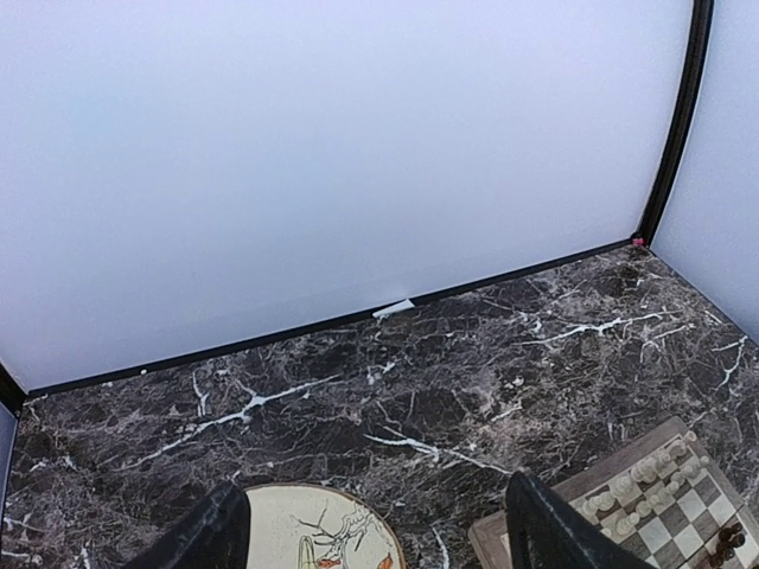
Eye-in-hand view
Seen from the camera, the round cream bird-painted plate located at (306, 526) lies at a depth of 324 millimetres.
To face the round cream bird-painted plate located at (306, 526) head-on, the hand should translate 61 millimetres to the left and 245 millimetres down.
